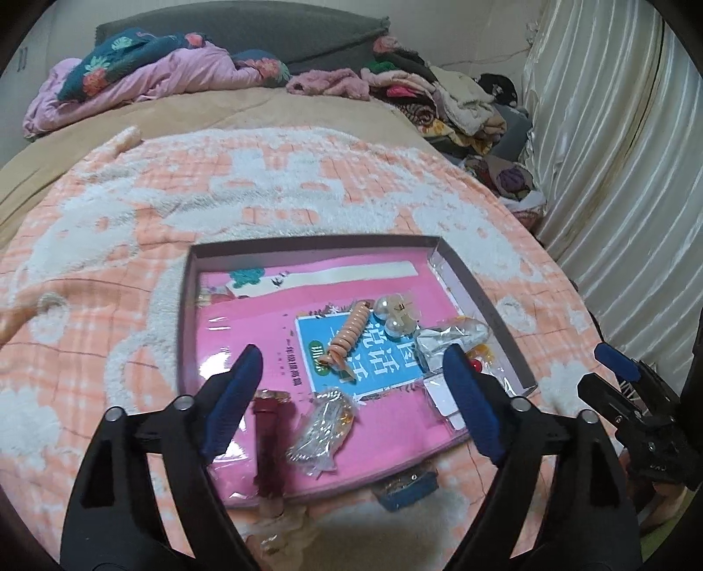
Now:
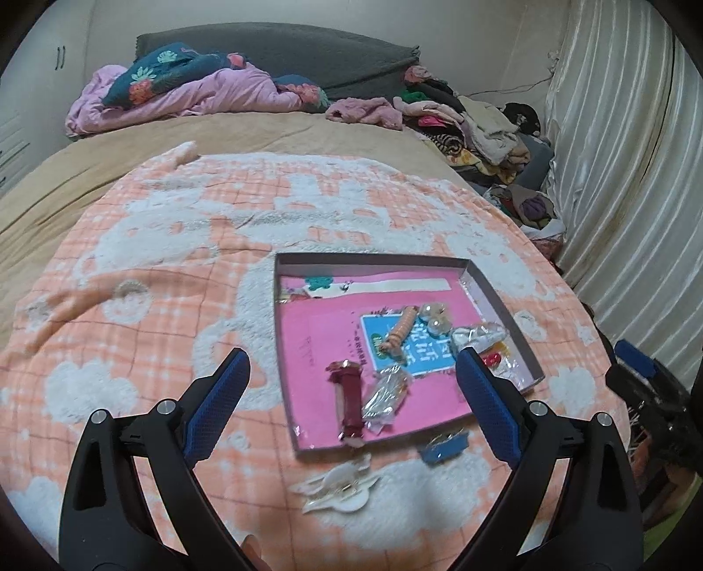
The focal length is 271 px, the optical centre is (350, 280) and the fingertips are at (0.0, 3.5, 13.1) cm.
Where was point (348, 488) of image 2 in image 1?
[276, 553]
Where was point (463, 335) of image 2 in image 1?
[431, 339]
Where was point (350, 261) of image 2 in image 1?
[289, 247]
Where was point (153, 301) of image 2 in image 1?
[70, 314]
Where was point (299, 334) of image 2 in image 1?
[218, 347]
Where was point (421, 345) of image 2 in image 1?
[375, 352]
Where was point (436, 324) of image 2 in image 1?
[395, 325]
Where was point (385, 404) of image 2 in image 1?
[320, 445]
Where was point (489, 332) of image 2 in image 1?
[465, 333]
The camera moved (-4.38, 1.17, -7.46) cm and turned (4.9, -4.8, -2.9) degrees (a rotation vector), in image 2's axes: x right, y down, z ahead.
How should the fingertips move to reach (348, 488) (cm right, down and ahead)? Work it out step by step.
Same point in image 1: (276, 553)
Lens distortion: too large to triangulate
Estimated depth ~ 15.7 cm
Right of the camera ~ -0.2 cm
Down from the camera ~ 15.4 cm
Offset = (right, down, depth) - fingertips = (-0.2, 15.4, 15.7) - (0.0, 3.5, 13.1) = (-0.2, 11.9, 2.6) cm
Between the fingers? no
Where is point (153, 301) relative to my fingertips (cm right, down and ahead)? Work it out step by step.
Same point in image 1: (70, 314)
Lens distortion: too large to triangulate
Estimated depth ~ 25.8 cm
Right of the camera ~ -23.4 cm
Down from the camera ~ 2.5 cm
Offset = (right, down, depth) - fingertips = (-23.4, 2.5, 25.8) - (0.0, 3.5, 13.1) = (-23.4, -1.0, 12.7) cm
Between the fingers? no
